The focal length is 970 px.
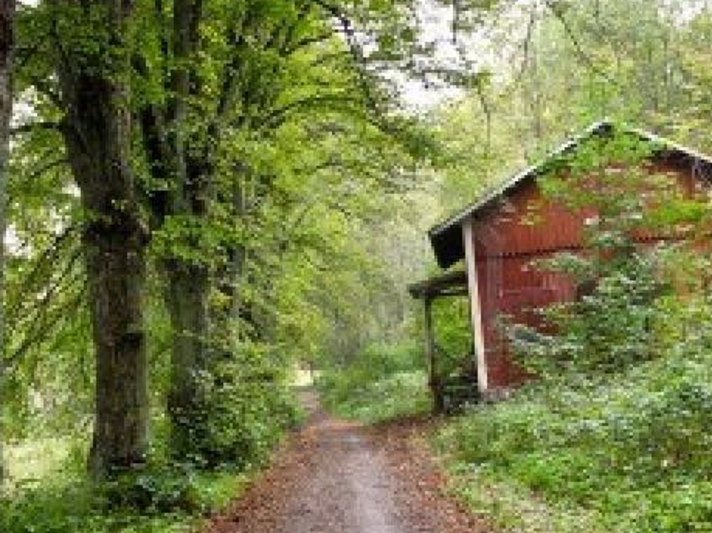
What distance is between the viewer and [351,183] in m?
28.9

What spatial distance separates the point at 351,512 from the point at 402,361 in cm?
3051

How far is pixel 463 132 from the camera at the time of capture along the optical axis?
2317cm

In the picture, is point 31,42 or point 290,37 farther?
point 290,37

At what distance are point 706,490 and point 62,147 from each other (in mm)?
10674

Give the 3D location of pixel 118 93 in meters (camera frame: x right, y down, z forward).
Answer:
(-2.74, -1.99, 11.47)

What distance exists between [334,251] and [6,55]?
25.5m

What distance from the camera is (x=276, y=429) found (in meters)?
24.6

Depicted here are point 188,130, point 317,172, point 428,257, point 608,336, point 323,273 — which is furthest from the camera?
point 428,257

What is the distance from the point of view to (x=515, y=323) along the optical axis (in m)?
23.7

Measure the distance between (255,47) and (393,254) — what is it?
3568cm

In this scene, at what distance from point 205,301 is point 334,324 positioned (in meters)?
33.4

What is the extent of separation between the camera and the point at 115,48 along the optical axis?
33.5ft

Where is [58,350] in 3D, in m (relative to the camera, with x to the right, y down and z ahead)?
(-4.74, 1.35, 15.63)

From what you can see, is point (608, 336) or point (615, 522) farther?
point (608, 336)

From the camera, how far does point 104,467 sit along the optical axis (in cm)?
1188

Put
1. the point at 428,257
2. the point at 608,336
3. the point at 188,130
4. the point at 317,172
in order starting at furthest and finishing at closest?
the point at 428,257 → the point at 317,172 → the point at 608,336 → the point at 188,130

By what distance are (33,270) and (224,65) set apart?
4717 mm

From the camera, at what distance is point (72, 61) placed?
10.8 meters

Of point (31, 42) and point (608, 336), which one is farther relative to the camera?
point (608, 336)

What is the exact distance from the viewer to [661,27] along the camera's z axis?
32.6 meters

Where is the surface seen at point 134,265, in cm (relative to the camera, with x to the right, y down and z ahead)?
(-269, 0, 1192)

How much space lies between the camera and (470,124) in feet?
92.1
